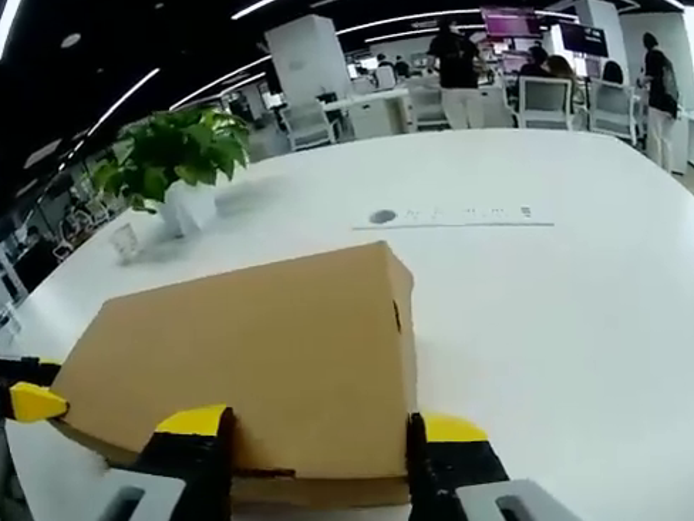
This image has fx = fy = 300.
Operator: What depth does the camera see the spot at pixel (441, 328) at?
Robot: 249 mm
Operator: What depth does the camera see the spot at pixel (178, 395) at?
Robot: 120 mm
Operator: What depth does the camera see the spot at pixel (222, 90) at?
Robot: 4885 mm
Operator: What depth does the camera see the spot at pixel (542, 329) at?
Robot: 214 mm
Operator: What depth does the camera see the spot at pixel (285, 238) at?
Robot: 470 mm
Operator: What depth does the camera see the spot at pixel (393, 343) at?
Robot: 124 mm
